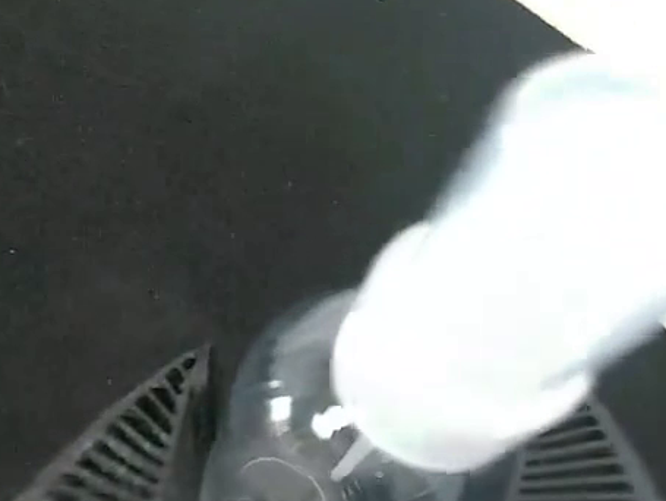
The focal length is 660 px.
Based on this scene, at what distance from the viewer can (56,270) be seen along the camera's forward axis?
171 mm

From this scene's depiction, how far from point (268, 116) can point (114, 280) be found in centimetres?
7.3

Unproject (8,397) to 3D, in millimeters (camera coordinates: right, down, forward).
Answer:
(-77, 35, 153)

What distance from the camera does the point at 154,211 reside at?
0.186 m

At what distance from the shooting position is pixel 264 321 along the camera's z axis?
0.177 metres

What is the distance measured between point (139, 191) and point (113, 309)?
0.037 m

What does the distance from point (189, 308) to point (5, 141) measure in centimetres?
7.2

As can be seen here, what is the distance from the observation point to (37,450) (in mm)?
148

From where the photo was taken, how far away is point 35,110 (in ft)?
0.631

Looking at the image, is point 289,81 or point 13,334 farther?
point 289,81

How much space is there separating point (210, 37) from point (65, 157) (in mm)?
66

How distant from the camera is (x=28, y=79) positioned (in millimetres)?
197

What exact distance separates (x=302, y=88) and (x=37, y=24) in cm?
8.5

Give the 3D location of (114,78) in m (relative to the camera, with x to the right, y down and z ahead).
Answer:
(-0.067, -0.053, 0.205)

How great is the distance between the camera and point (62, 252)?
17.4cm

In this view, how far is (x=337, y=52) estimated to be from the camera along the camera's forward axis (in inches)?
9.11

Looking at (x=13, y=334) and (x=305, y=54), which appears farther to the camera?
(x=305, y=54)

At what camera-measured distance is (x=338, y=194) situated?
0.203m

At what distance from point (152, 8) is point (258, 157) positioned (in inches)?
2.60

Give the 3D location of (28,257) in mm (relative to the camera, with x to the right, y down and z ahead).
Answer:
(-80, 2, 171)
